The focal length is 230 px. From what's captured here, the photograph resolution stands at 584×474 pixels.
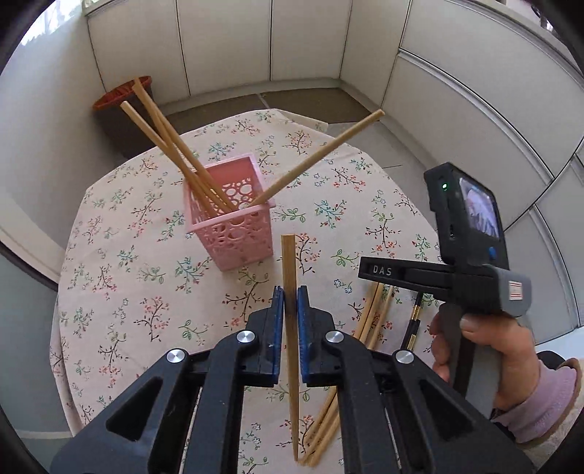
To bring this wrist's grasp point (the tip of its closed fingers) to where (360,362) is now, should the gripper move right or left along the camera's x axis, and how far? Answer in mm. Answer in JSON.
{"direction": "right", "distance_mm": 23}

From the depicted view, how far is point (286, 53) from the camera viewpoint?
820 millimetres

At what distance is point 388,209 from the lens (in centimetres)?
32.1

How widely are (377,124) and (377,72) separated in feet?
0.88

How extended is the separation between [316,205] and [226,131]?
0.23 m

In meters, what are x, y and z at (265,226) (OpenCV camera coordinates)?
(-0.025, -0.011, 0.214)

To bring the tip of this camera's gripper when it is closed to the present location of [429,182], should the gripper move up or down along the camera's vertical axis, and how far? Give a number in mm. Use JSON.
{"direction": "up", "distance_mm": 76}

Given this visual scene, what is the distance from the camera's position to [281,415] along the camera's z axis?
18.1 centimetres

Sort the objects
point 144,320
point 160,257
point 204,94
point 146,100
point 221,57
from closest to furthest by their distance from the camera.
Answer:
point 146,100 → point 144,320 → point 160,257 → point 221,57 → point 204,94

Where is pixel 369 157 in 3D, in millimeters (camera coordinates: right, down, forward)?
(142, -150, 381)

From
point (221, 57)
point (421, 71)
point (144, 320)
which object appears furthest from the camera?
point (221, 57)

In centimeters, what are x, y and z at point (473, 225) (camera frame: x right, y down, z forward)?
(11.7, -0.9, 11.1)

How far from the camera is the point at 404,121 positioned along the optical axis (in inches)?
29.99

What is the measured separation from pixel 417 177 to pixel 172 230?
2.741 feet

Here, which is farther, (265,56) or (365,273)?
(265,56)

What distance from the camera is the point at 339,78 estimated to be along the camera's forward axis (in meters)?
1.04

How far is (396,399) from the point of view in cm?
5.1

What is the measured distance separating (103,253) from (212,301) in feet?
0.69

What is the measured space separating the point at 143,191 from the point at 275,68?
3.186 ft

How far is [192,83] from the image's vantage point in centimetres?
79.7

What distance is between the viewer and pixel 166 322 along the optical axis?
222 mm

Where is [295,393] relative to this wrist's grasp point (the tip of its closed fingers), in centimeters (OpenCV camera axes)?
(0.2, 7.7, 0.5)

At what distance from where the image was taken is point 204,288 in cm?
24.8

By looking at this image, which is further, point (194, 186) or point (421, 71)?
point (421, 71)

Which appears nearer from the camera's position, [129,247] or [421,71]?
[129,247]

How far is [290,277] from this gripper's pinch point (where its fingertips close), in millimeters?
20

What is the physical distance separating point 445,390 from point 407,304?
0.758ft
